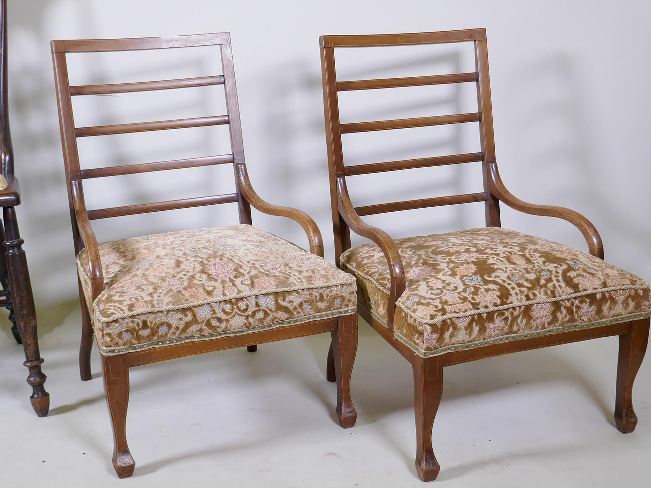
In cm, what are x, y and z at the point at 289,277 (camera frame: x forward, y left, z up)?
(157, 8, -8)

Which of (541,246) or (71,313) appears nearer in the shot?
(541,246)

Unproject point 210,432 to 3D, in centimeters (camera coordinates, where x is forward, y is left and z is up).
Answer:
(178, 31, -50)

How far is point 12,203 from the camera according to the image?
1.67m

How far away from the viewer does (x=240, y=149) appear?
2.05m

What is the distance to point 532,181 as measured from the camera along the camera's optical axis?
9.07 ft

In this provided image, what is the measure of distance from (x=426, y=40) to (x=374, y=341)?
1.04 meters

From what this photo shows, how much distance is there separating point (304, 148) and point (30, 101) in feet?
3.20

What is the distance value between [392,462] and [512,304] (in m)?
0.49

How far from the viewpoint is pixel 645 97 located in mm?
2804

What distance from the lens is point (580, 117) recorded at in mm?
2749

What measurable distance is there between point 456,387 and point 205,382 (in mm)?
773

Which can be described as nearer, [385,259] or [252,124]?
[385,259]

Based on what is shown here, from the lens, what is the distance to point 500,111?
2649 millimetres

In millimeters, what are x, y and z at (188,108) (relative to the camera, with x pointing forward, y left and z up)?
(2387, 491, 486)

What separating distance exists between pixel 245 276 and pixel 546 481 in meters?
0.83

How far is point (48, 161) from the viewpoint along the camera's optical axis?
235cm

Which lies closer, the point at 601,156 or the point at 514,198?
the point at 514,198

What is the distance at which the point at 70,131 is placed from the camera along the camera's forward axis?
186cm

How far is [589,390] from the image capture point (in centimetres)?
196

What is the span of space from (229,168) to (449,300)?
1.26 meters

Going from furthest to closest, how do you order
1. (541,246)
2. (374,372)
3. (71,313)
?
1. (71,313)
2. (374,372)
3. (541,246)

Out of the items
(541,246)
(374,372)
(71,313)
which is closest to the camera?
(541,246)
